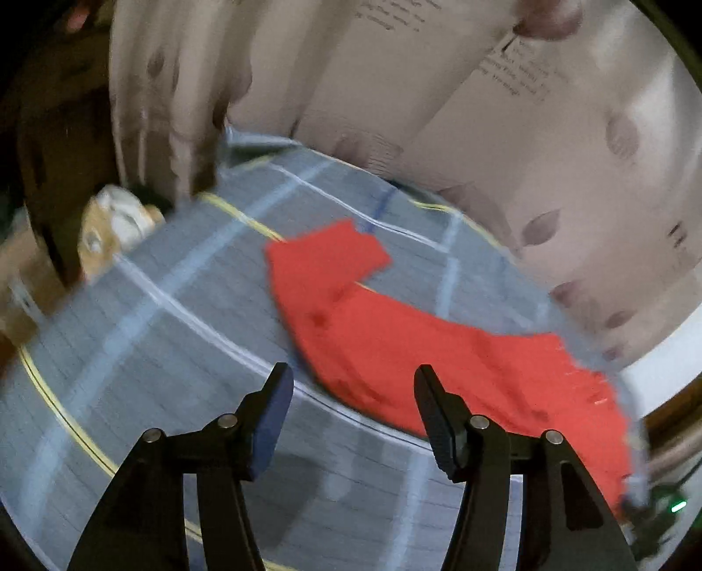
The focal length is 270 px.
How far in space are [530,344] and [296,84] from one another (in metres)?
0.484

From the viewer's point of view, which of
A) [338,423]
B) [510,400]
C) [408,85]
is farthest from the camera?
[408,85]

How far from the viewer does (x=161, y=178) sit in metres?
0.435

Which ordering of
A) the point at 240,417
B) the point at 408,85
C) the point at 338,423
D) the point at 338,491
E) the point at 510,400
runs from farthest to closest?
the point at 408,85
the point at 510,400
the point at 338,423
the point at 338,491
the point at 240,417

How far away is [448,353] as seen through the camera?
0.219 metres

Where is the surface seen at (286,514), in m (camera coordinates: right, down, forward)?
(-0.036, 0.118, 0.108)

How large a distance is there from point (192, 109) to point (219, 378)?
43.3 centimetres

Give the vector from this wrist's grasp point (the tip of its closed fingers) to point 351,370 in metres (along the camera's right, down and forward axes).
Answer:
(0.000, 0.014, 0.045)

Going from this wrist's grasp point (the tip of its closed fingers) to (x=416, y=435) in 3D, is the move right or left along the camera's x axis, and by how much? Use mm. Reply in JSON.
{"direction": "right", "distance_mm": 46}

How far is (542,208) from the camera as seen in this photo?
0.328 meters

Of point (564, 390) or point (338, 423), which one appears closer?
point (338, 423)

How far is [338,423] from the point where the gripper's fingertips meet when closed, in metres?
0.052

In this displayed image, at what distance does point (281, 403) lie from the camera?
9.6cm

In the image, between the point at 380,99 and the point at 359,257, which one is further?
the point at 380,99

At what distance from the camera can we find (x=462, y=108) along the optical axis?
26.9cm

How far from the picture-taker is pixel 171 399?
12.0cm

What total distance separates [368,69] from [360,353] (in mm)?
346

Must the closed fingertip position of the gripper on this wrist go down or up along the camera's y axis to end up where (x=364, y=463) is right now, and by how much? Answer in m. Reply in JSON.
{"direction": "down", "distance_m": 0.069}

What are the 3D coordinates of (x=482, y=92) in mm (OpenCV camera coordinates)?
(167, -260, 239)

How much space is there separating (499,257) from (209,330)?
40.6 cm

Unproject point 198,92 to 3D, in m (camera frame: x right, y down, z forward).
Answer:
(-0.244, -0.327, 0.284)

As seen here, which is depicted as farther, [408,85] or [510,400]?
[408,85]

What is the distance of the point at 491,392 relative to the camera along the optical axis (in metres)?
0.206

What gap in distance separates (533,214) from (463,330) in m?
0.261

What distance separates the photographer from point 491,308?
0.311 metres

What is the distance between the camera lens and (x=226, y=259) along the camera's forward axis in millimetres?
195

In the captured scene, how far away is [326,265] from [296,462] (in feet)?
0.496
